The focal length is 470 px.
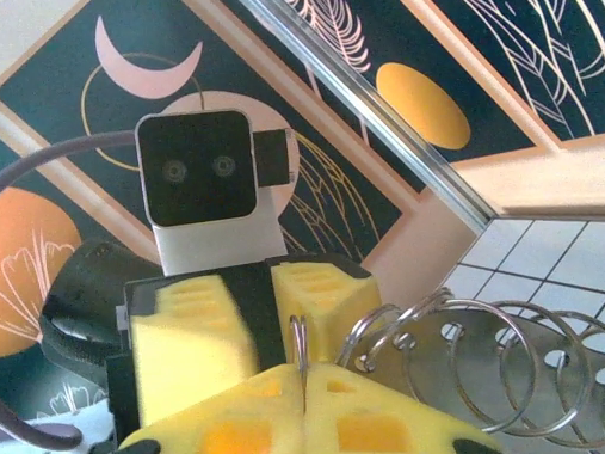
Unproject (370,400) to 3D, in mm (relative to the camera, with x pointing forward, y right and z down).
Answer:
(75, 11, 27)

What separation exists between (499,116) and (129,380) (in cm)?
58.0

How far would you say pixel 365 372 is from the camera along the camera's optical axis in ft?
0.360

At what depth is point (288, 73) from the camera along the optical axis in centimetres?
78.7

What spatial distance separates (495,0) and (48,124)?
633 millimetres

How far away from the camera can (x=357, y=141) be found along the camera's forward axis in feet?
2.681

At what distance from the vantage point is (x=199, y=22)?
2.469 feet

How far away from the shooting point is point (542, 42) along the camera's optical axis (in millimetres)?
463

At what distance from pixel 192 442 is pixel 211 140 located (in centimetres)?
13.0

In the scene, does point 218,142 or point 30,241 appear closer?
point 218,142

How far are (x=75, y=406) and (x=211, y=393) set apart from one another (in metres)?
0.751

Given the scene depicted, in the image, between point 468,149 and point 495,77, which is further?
point 468,149

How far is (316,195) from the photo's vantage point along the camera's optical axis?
0.807 m

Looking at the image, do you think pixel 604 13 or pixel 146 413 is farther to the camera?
pixel 604 13

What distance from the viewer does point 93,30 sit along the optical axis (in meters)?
0.716

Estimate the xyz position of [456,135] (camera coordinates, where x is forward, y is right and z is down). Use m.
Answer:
(0.724, 0.237, -0.141)

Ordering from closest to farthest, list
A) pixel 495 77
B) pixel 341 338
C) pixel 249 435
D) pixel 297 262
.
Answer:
pixel 249 435, pixel 341 338, pixel 297 262, pixel 495 77

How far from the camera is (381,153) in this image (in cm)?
82.6

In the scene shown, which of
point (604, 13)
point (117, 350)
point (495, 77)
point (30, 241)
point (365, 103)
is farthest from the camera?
point (365, 103)

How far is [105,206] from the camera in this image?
728 mm

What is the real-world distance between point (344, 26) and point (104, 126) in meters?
0.398

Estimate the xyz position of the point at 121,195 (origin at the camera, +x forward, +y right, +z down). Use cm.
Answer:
(73.3, -28.5, -5.0)

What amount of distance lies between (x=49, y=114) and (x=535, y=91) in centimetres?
67.2
